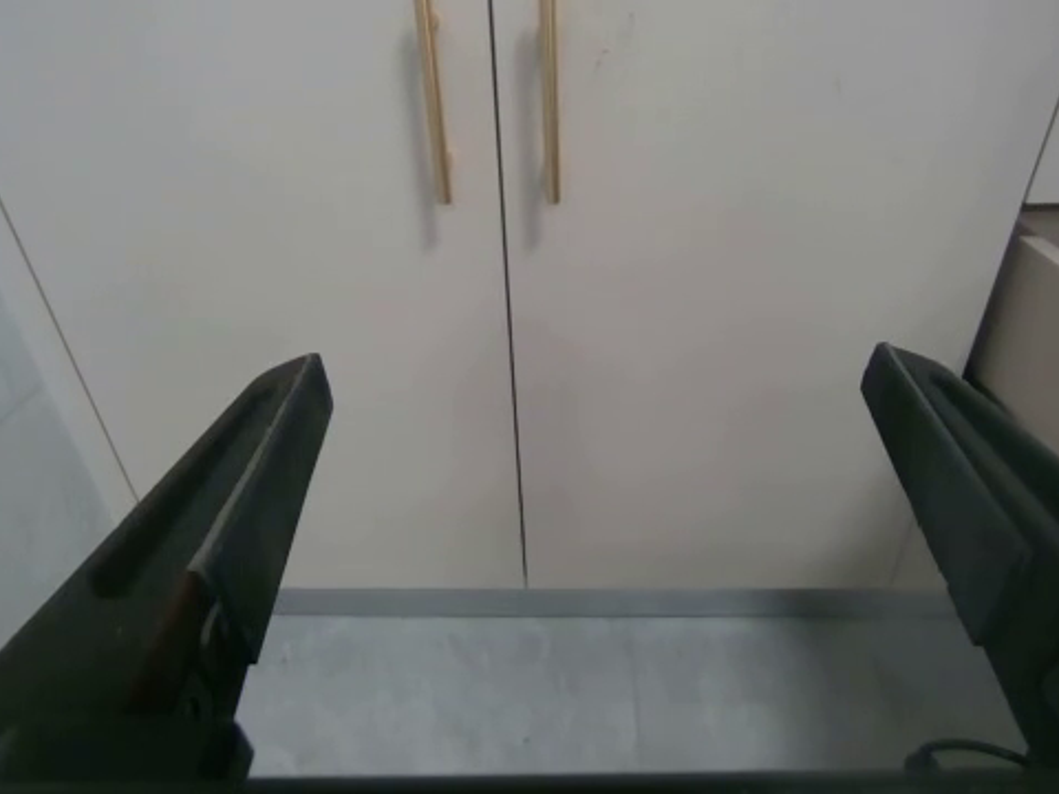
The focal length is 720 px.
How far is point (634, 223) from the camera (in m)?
0.581
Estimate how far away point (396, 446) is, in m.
0.716
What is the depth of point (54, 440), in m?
0.675
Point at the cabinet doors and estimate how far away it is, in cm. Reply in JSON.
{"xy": [729, 221], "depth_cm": 57.9}
